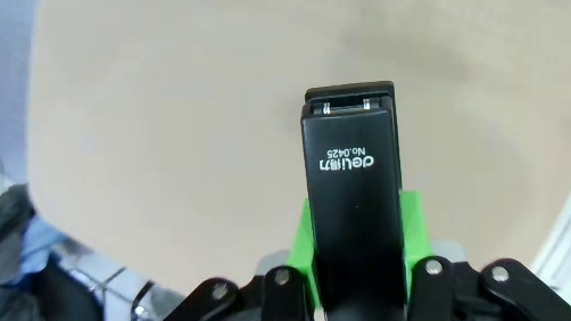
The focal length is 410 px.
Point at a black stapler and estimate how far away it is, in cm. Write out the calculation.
Position in the image: (350, 225)
Opposite edges: (311, 228), (402, 220)
Size in pixels = √((402 - 311)² + (228 - 220)²) = 91 px
True size ≈ 2.7 cm
Depth = focal length × true size / size in pixels = 410 × 2.7 / 91 = 12.2 cm
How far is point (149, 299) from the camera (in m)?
1.52
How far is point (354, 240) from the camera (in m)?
0.12
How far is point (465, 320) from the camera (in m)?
0.10
